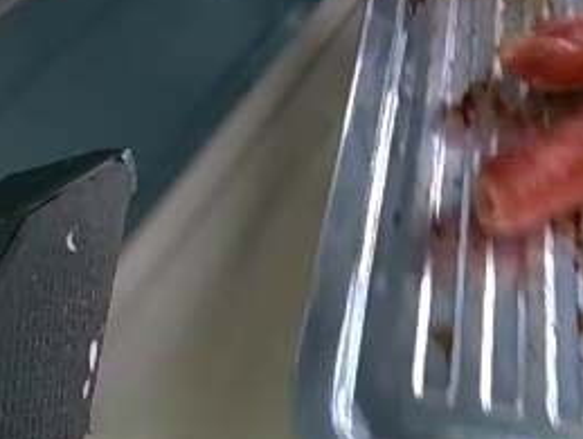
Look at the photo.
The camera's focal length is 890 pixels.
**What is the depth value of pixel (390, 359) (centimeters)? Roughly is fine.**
17 cm.

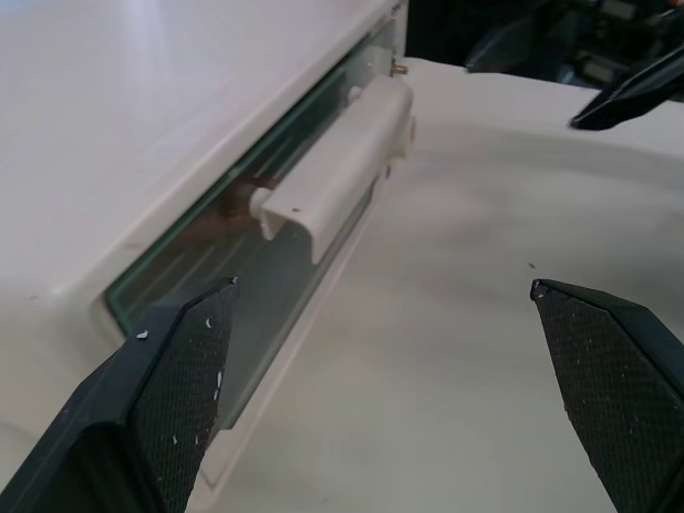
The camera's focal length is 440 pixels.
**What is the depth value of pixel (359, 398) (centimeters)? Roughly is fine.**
28 cm.

